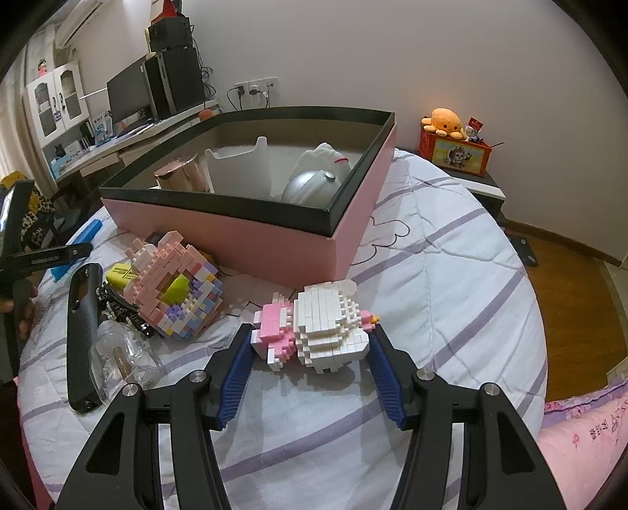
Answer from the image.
distance camera to the white-and-pink block toy located at (x=317, y=326) (inches): 4
distance from camera to the pink box located at (x=275, y=240) (inches): 5
the surface at (x=283, y=416) distance from viewpoint (inches): 4
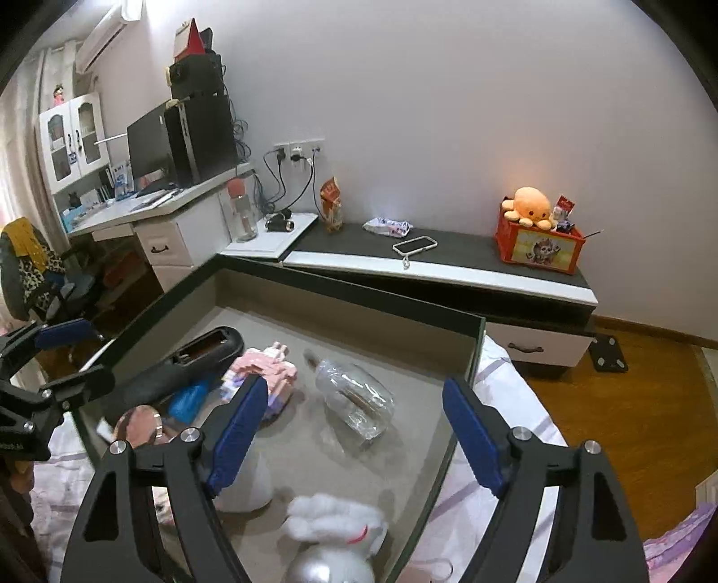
distance camera to the surface at (x=416, y=115) (inches): 33
distance from camera to the surface at (x=380, y=432) (inches): 7
the surface at (x=343, y=413) distance from viewpoint (inches): 7
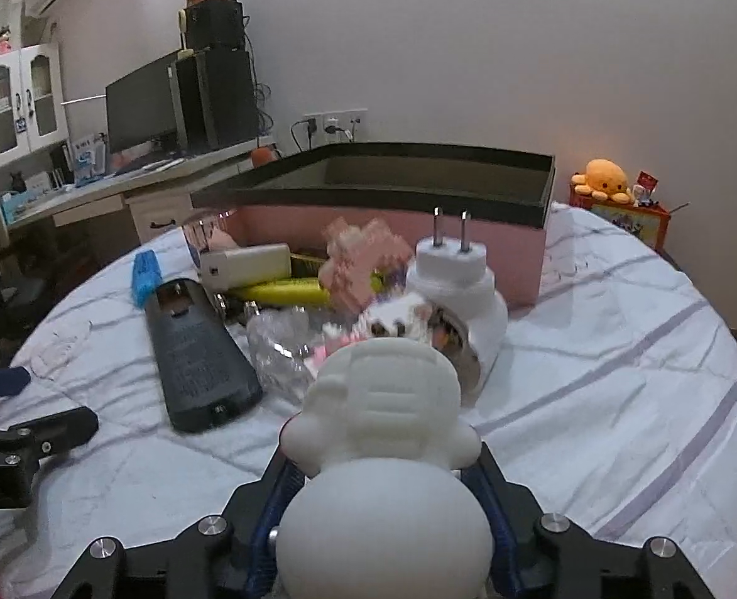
distance camera to the striped quilt located at (x=608, y=401) (inches): 5
distance from camera to the white plug adapter located at (x=454, y=295) (inches): 6
the surface at (x=533, y=155) distance from viewpoint (inches): 15
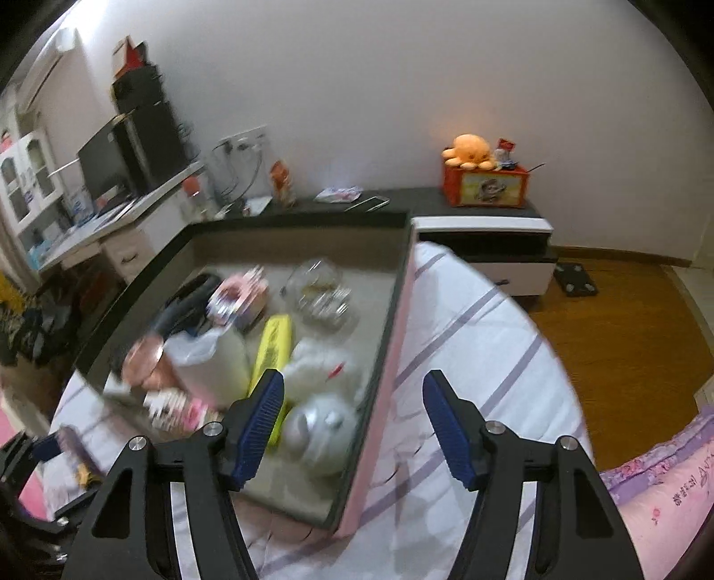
distance camera to the surface at (x=396, y=153) (inches): 41
distance from camera to the silver egg located at (x=319, y=428) (inches): 5
the orange plush located at (x=470, y=150) distance from viewpoint (inches): 32
